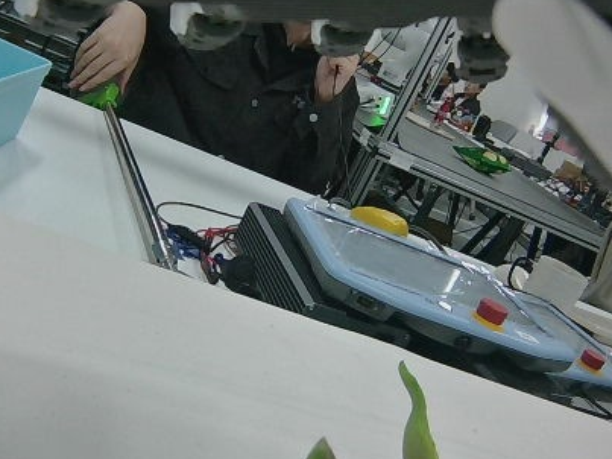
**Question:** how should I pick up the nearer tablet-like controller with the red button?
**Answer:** Hold it by its edges, keep clear of the red button and don't tug the cable.

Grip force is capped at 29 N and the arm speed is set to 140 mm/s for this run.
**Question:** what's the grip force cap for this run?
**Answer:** 29 N

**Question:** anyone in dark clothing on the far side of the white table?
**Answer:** Yes, one person there.

**Question:** What's farther from the viewpoint: the spot at (313, 184) or the teach pendant at pixel (456, 295)?
**Answer:** The spot at (313, 184).

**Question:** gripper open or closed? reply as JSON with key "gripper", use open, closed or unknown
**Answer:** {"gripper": "unknown"}

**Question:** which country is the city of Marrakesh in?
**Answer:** Marrakesh is in Morocco.

